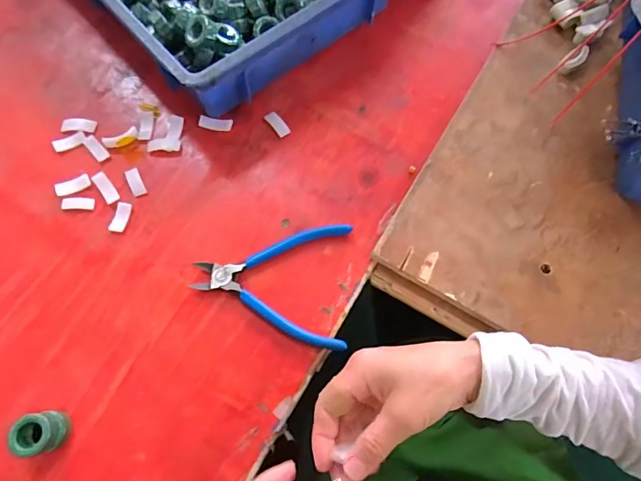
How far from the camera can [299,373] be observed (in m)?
0.393

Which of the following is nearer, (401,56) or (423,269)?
(423,269)

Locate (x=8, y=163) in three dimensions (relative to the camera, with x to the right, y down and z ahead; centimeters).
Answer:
(-30.4, -7.5, 46.2)

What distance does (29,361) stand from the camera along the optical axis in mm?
397

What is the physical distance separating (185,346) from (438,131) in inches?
12.88

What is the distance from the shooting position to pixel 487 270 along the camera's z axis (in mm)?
409

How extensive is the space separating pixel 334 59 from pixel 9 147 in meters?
0.344

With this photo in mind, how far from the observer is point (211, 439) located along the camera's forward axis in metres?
0.374

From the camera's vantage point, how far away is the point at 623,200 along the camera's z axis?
43.0 cm

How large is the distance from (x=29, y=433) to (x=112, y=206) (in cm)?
20.3

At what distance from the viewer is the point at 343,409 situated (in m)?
0.319

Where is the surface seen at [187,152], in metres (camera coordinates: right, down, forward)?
(-0.135, -0.090, 0.469)

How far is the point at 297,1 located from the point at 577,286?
400 millimetres

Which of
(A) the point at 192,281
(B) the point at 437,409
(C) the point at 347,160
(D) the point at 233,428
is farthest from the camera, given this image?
(C) the point at 347,160

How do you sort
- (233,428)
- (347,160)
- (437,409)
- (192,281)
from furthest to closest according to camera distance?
(347,160), (192,281), (233,428), (437,409)

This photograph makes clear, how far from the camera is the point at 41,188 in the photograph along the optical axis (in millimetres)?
455

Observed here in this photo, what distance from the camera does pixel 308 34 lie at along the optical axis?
47.0 cm

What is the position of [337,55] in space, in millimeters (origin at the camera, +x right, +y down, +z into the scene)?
(20, -212, 508)

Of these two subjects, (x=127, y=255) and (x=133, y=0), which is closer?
(x=127, y=255)

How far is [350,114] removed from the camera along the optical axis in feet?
1.592

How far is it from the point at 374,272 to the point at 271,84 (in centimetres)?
23.5

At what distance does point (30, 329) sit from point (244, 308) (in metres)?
0.184
